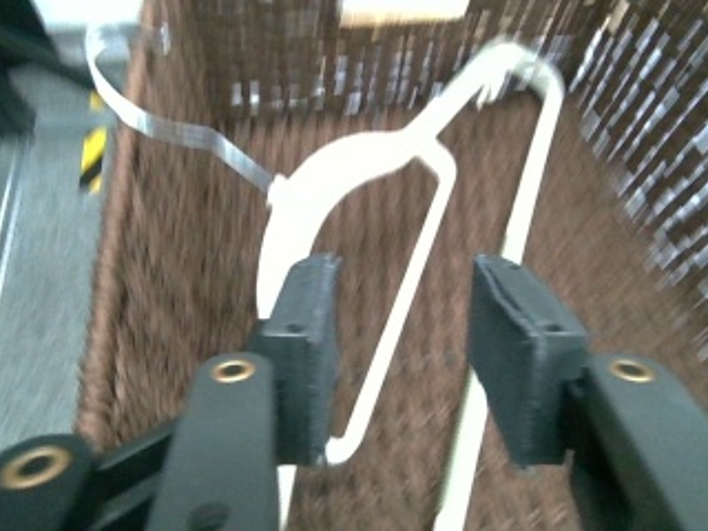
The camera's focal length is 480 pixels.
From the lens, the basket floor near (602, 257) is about 27.2 cm away.
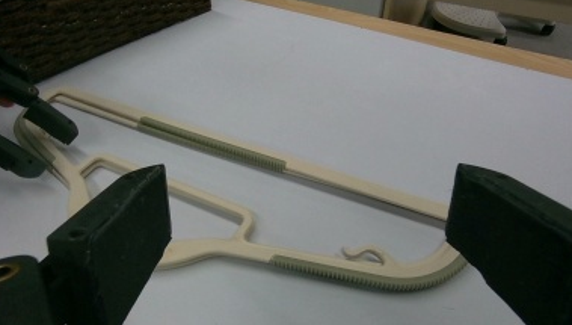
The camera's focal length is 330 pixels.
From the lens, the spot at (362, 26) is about 49.4 cm away.
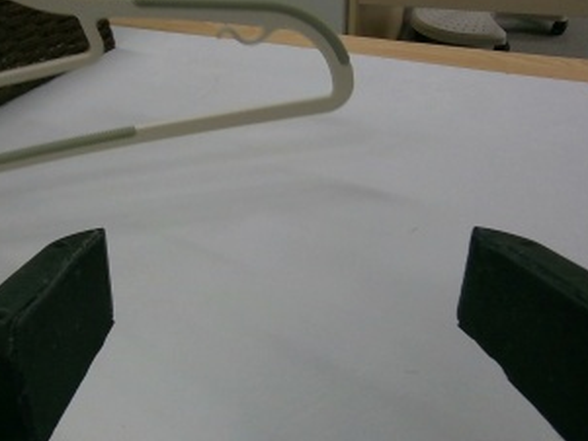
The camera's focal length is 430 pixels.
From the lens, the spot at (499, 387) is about 18.5 cm away.
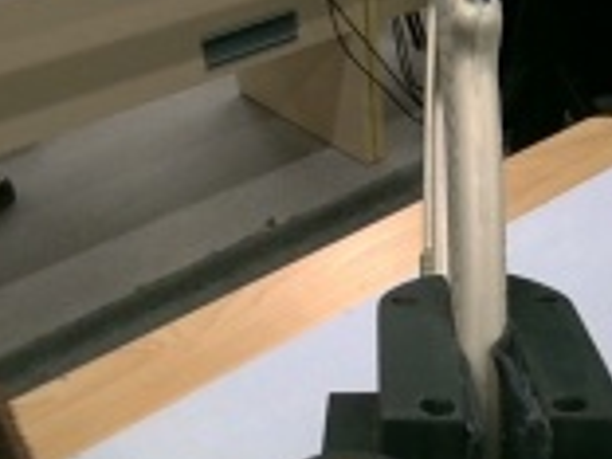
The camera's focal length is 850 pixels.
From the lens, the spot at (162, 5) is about 156.9 cm away.
